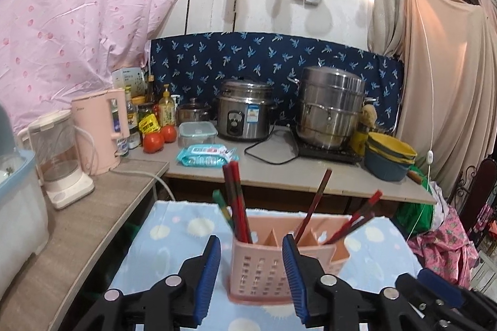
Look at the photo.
<question>Which way, right or left in the image, would the pink kettle be shoved if the rice cooker were pushed straight into it?</question>
<answer>Left</answer>
<question>Which edge of the photo, left or right, is the steamer pot at (333, 109) nearer to?</question>
<answer>Right</answer>
<question>If you rotated the image a full 360 degrees, which side of the rice cooker would the pink kettle be on, left or right?</question>
<answer>Left</answer>
